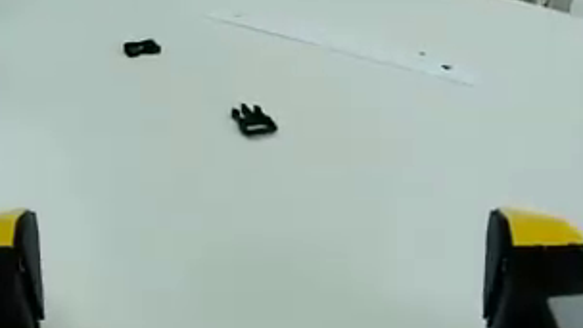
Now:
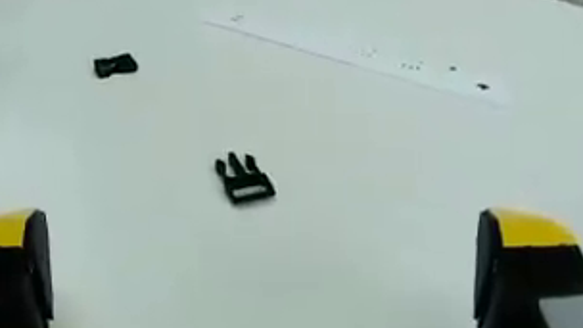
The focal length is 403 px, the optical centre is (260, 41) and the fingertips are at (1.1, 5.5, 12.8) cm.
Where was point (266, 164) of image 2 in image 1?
[273, 120]
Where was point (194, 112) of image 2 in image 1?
[199, 98]
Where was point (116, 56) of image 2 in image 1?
[141, 41]
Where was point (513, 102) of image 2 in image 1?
[498, 93]
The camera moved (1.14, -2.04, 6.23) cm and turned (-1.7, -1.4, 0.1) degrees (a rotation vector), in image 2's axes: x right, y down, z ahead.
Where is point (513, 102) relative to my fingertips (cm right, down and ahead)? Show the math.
Same point in image 1: (498, 93)
Lens distortion: too large to triangulate
Depth by eye ≈ 25.1 cm
Right of the camera ≈ 18.5 cm
Down from the camera ≈ 4.5 cm
From the fingertips = (right, down, depth) - fingertips = (18.5, 4.5, 25.1) - (1.1, 5.5, 12.8) = (17.4, -1.0, 12.3) cm
If I closed now, would that point be between the fingertips? no
